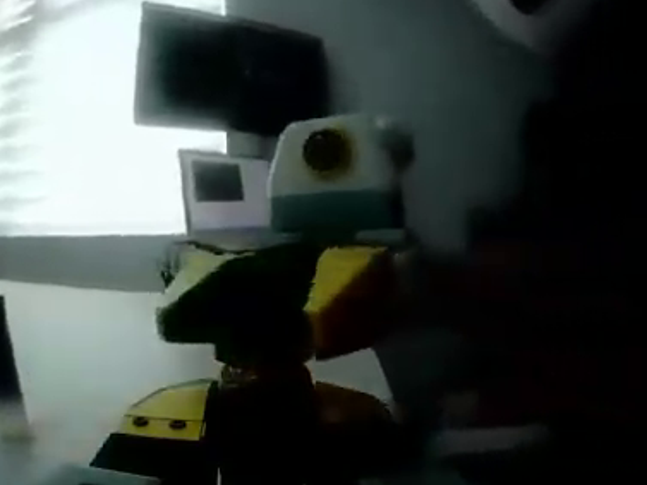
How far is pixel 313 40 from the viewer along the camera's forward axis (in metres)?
1.05

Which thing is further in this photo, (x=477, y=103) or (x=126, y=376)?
(x=477, y=103)

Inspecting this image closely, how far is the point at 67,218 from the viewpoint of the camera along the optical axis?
4.055 ft

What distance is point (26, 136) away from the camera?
1.22m

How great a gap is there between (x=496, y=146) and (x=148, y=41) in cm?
114.2

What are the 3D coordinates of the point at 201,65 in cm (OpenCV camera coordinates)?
(-30.8, -47.4, 84.9)

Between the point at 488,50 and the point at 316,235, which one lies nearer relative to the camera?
the point at 316,235

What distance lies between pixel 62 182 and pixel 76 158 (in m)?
0.12

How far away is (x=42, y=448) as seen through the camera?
7.06 inches

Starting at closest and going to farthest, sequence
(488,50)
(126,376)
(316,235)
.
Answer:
1. (316,235)
2. (126,376)
3. (488,50)

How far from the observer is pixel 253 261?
0.315 feet

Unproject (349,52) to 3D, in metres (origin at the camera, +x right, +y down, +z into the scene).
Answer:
(0.118, -0.661, 1.159)

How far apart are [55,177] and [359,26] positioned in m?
1.39

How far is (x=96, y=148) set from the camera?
1.23 metres

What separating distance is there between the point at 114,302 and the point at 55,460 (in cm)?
61.7

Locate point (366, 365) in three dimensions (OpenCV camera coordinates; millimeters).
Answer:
(55, 144, 412)

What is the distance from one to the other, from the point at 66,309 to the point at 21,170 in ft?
3.79

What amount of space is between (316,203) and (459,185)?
108.1 cm

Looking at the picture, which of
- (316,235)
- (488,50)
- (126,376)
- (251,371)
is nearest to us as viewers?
(251,371)

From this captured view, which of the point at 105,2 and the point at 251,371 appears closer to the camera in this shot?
the point at 251,371

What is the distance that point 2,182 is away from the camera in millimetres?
1220

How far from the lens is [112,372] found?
13.62 inches

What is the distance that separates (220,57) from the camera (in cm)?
87.7
